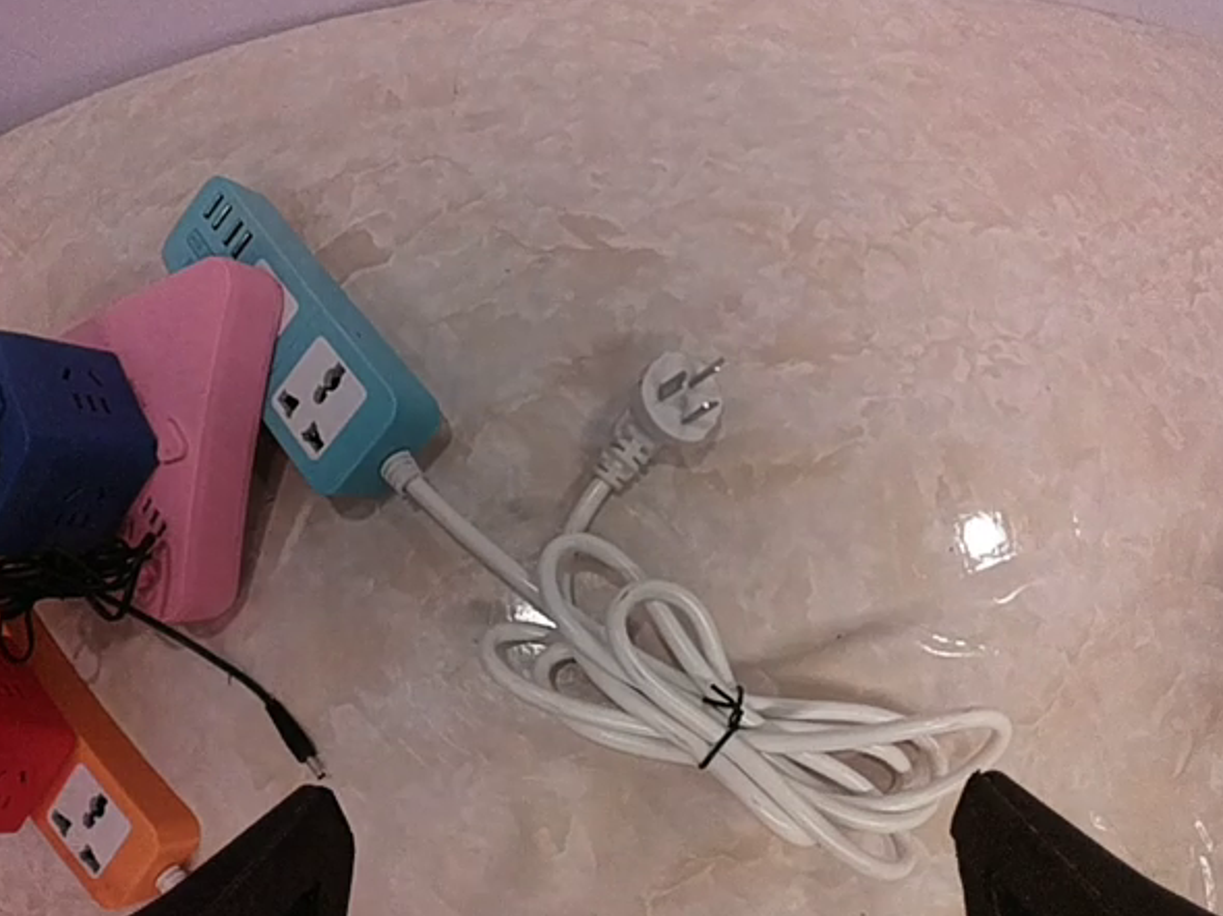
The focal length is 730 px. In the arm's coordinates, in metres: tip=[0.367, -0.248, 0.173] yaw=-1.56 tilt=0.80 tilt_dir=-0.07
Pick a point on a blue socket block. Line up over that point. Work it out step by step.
Blue socket block: pixel (65, 421)
Spot straight below the gripper: (610, 762)
Offset right in the image ~ -0.182 m
Offset up in the image ~ 0.096 m
Image right, in the arm's axes = (cos(yaw), sin(yaw)) = (cos(-1.56), sin(-1.56)) = (0.011, -1.000)
Image up, in the arm's axes = (-sin(yaw), cos(yaw)) = (1.000, 0.011)
Move = offset right * image right + offset up * image up = -0.182 * (0.011, -1.000) + 0.096 * (1.000, 0.011) = (0.094, 0.183) m
New position = tip + move = (0.367, -0.248) + (0.094, 0.183) = (0.461, -0.065) m
Length of the move = sqrt(0.094**2 + 0.183**2) = 0.206 m
Lined up already (within 0.02 m)? 0.206 >= 0.02, so no
